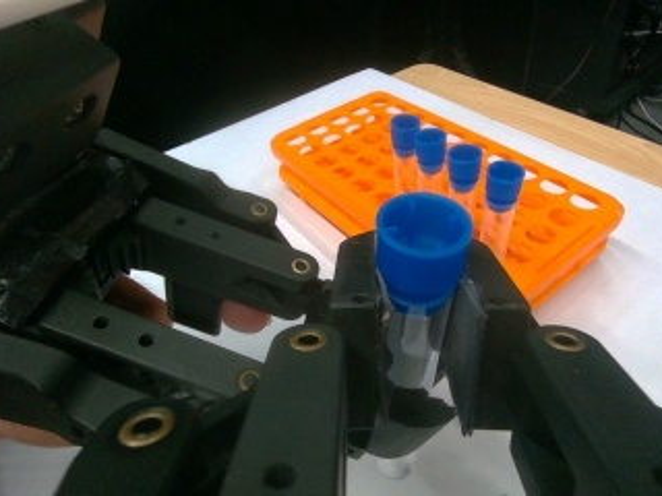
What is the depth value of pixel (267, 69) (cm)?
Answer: 113.5
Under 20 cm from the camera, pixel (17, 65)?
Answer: Yep.
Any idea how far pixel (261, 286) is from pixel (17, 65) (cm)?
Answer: 7.2
